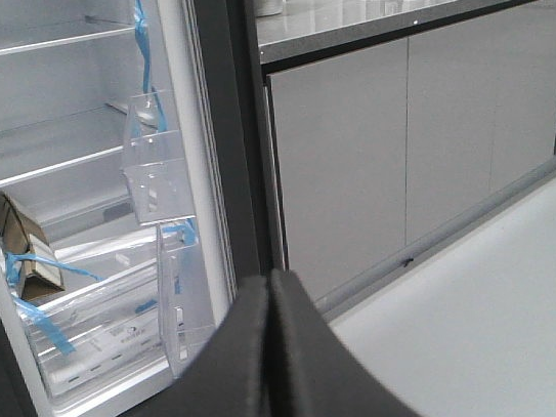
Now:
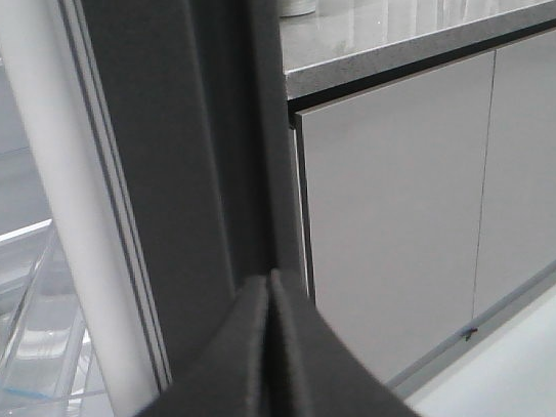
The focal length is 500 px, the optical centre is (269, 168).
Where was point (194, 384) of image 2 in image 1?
on the gripper
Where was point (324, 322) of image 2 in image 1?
on the gripper
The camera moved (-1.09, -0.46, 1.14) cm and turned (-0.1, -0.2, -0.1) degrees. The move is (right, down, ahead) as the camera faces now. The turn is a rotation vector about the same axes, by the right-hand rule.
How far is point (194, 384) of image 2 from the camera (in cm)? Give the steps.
Same point in image 1: it moves with the camera, so can't triangulate
Estimated depth: about 7.1 cm
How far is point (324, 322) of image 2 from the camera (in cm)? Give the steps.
Same point in image 1: it moves with the camera, so can't triangulate
Estimated depth: about 8.9 cm
